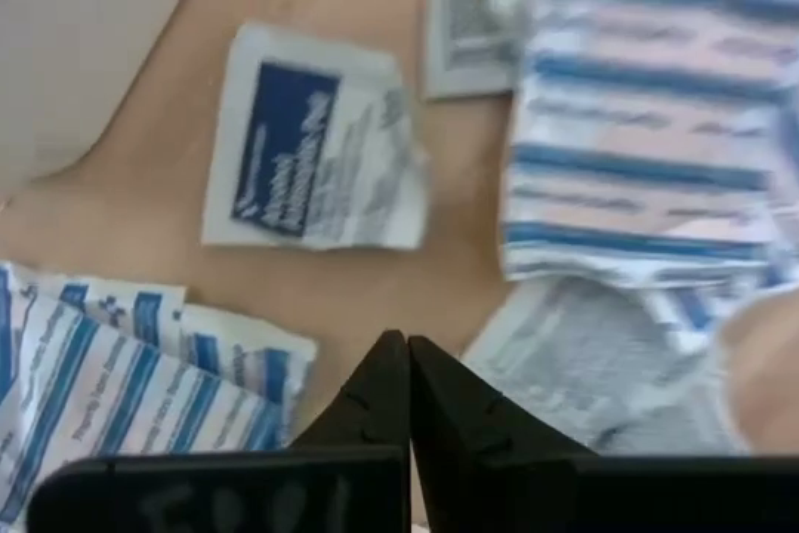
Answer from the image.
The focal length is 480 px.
the white printed packet @ x=315, y=187 width across: 4.6cm
the white printed packet @ x=315, y=187 depth: 11.0cm
